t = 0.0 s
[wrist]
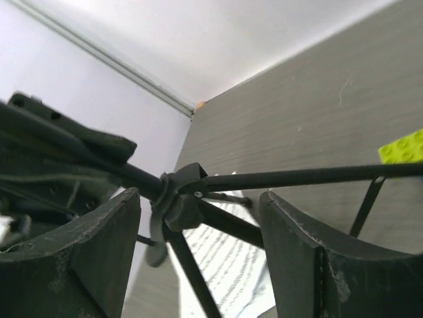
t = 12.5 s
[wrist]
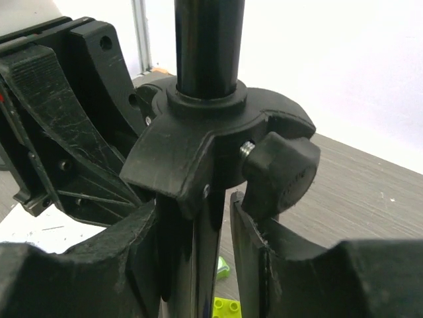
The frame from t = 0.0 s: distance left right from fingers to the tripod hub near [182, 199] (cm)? About 1.3 centimeters left, I think.
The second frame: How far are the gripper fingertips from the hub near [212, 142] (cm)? Estimated at 6.4 centimeters.
